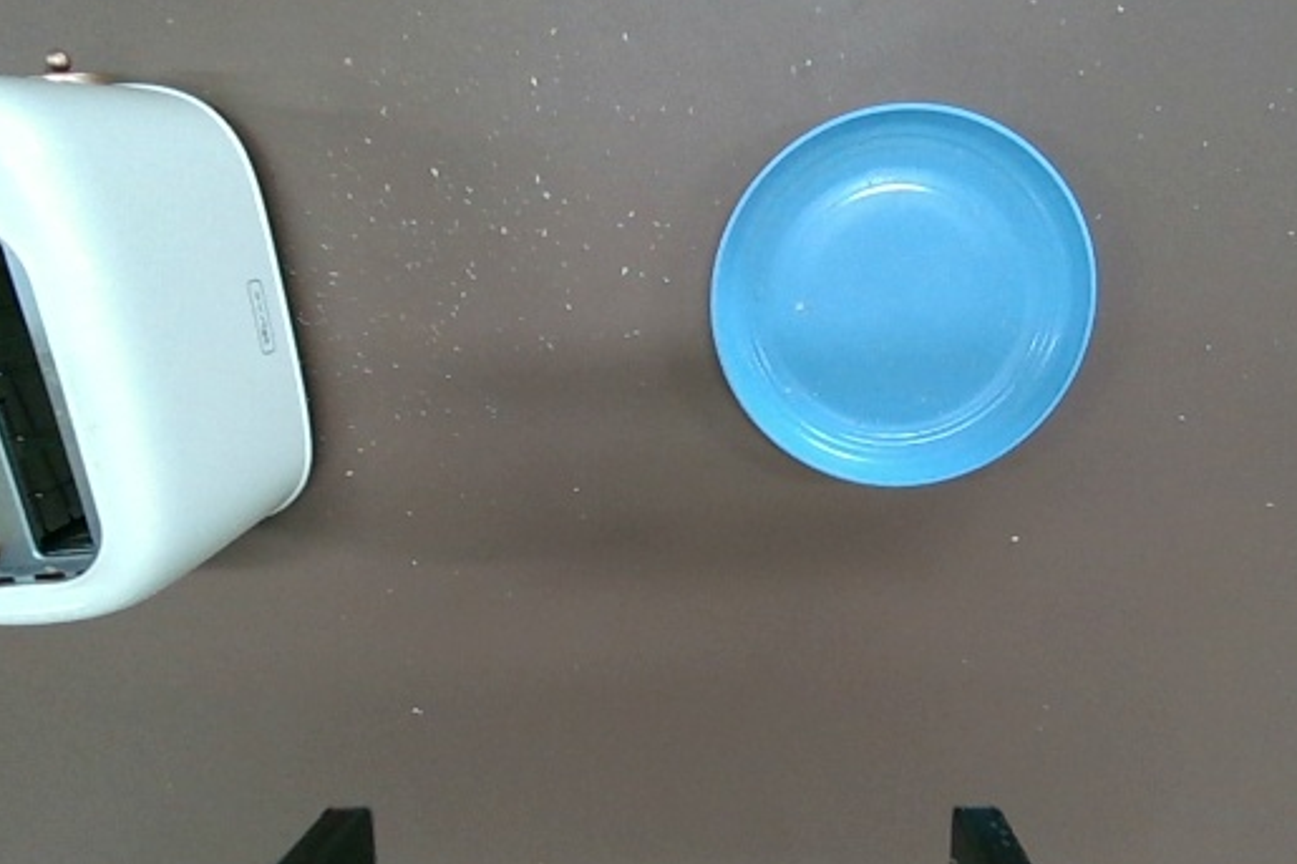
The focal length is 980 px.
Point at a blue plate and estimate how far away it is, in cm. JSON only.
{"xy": [902, 293], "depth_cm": 51.8}
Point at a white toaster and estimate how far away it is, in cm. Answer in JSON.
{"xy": [157, 326], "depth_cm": 40.5}
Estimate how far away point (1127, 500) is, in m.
0.559
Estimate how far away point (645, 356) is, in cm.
53.9
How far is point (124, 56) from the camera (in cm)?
49.5
